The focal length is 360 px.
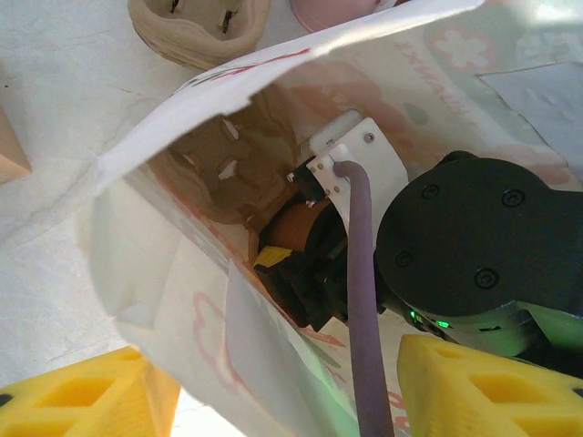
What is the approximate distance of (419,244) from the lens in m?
0.12

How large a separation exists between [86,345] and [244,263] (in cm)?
15.1

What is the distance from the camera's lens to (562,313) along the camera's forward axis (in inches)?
3.60

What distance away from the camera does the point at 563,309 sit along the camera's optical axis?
91mm

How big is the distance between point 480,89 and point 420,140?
0.05m

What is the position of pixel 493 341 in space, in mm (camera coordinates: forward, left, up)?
(114, -67, -39)

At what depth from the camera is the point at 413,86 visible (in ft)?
0.58

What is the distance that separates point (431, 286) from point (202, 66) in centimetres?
26.7

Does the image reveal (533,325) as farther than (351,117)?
No

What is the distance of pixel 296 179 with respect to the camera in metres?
0.21

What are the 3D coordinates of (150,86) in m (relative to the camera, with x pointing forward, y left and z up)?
(0.334, 0.127, 0.126)

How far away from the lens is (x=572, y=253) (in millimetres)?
95

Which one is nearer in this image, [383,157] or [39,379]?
[39,379]

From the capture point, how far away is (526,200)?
0.11m

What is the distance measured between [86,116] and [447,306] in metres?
0.33

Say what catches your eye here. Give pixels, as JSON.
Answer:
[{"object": "moulded pulp cup carrier", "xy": [219, 182]}]

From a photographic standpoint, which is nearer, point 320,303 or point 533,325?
point 533,325

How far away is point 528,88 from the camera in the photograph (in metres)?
0.14
